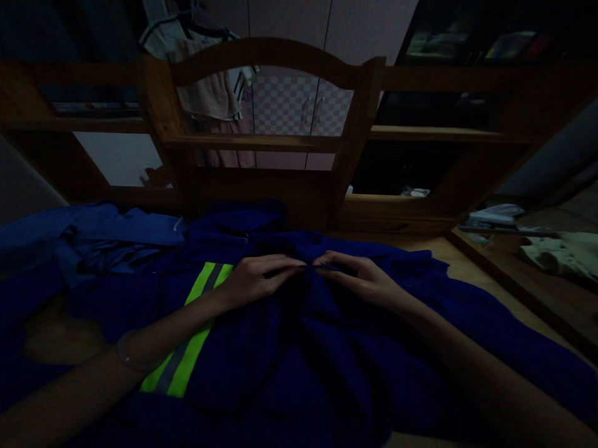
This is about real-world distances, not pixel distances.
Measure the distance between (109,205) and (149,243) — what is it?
6.16 inches

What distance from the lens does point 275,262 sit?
0.802 feet

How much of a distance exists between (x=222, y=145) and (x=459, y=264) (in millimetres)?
593

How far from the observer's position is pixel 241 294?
0.23 m

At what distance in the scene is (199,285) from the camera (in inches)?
11.51

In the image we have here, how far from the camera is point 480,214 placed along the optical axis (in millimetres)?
1526

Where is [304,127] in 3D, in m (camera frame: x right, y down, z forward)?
(0.033, -0.902, 1.377)

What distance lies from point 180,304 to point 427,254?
16.58 inches

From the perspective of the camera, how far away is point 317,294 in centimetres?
24.6

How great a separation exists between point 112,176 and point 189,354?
119.2 centimetres

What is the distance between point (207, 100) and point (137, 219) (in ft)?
3.38

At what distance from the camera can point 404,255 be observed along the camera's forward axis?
13.90 inches

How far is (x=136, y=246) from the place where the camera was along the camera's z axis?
0.33 meters

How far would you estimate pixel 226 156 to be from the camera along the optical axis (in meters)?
1.23

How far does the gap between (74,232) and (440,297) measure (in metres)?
0.64

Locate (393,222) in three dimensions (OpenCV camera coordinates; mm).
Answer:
(235, -5, 523)

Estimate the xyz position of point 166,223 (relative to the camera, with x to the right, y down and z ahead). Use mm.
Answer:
(-284, -3, 382)

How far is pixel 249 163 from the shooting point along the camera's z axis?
4.706 ft

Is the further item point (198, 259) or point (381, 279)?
point (198, 259)
